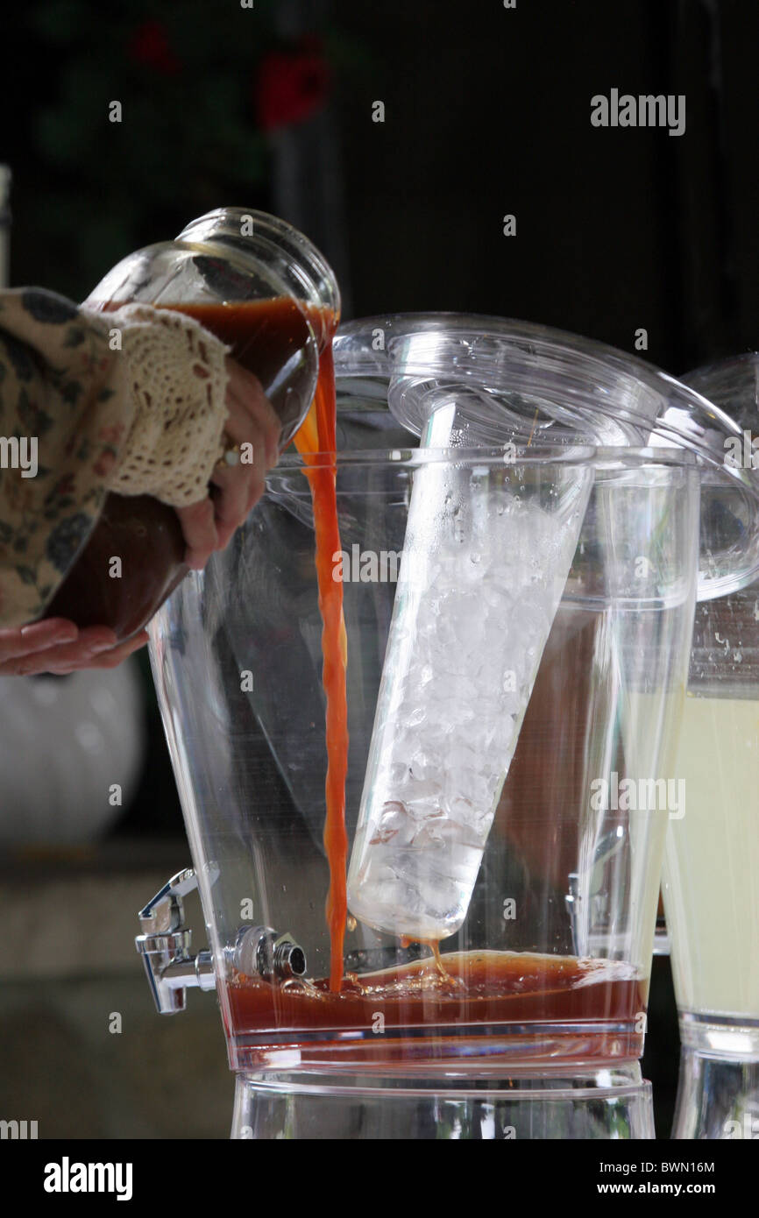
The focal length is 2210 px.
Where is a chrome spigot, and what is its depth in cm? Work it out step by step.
Location: (172, 946)
Opposite edges: (172, 876), (174, 1014)
Size in the image = √((174 − 172)² + (1014 − 876)²) = 138 px
Actual size ≈ 7.4 cm
Distance from the camera = focal length × actual size / size in the image = 2210 × 7.4 / 138 = 118.5 cm
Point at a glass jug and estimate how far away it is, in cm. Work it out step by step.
Location: (261, 335)
Opposite edges: (100, 624), (275, 218)
Size in the image = √((275 − 100)² + (624 − 218)²) = 442 px
Actual size ≈ 21.2 cm
Distance from the camera = focal length × actual size / size in the image = 2210 × 21.2 / 442 = 106.0 cm
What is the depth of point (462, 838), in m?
1.076
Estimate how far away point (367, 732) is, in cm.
108.9
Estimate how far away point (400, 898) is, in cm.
107.5
